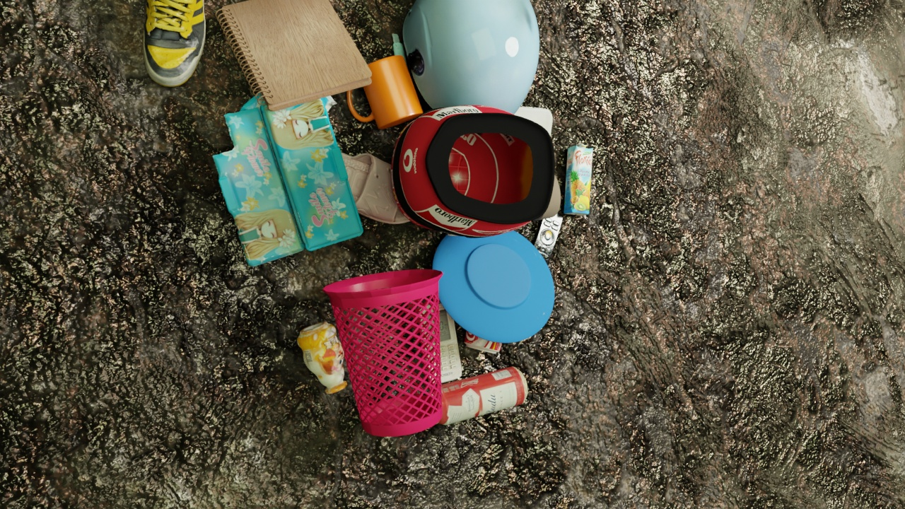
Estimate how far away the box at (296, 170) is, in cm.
96.2
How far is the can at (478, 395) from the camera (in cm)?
110.8
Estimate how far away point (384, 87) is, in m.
1.012
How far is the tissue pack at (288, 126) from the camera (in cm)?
99.9
